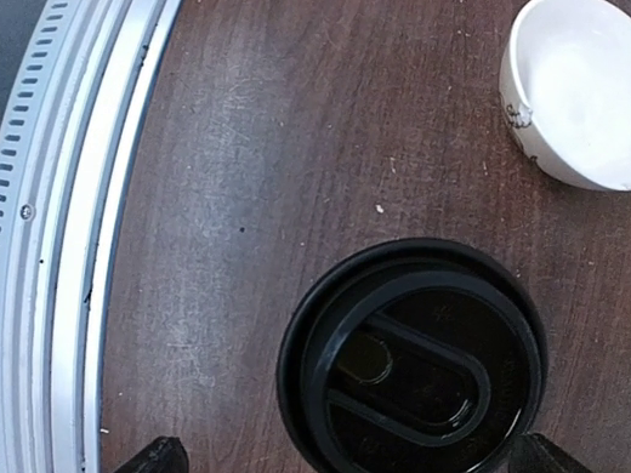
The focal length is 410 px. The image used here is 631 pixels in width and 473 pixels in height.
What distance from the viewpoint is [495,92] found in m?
0.233

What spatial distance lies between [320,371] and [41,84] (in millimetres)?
288

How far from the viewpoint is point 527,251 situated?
0.740 feet

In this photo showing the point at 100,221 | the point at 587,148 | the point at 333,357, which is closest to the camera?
the point at 333,357

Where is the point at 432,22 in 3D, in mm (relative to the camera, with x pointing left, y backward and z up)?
(-75, -238, 141)

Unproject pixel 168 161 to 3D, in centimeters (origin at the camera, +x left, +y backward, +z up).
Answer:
(9.0, -23.8, 4.5)

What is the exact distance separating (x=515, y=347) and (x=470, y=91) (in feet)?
0.592

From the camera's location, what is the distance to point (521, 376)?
4.21 inches

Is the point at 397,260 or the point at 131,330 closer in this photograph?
the point at 397,260

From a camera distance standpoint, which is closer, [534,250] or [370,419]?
[370,419]

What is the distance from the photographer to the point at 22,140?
24.2 centimetres

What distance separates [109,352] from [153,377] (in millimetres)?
34

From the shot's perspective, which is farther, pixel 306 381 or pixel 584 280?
pixel 584 280

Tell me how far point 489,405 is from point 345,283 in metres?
0.057

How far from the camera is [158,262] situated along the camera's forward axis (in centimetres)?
23.5

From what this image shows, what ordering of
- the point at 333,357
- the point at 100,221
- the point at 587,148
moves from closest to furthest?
the point at 333,357 → the point at 587,148 → the point at 100,221

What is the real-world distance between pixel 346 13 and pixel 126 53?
5.90 inches

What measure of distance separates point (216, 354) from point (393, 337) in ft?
0.497

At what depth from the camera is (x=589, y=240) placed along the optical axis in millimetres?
224

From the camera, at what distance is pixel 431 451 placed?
0.353 feet

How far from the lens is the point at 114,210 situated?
0.779 ft

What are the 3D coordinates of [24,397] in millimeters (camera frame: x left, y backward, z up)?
(212, -231, -113)

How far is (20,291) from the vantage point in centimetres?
23.5
